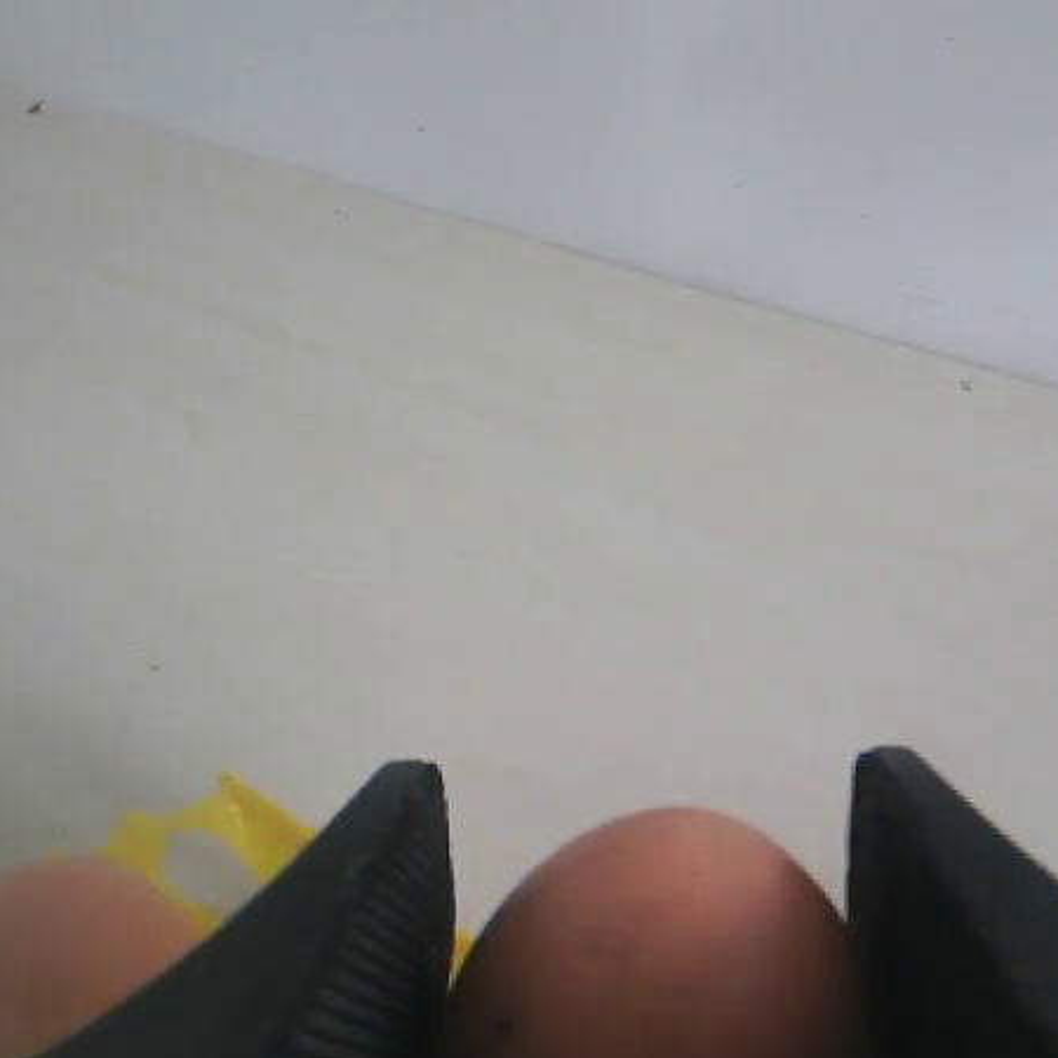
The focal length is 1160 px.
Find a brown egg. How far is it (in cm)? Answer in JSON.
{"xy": [659, 981], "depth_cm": 8.6}
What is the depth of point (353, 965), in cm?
8.6
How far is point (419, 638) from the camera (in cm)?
29.8
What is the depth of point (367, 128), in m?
0.46
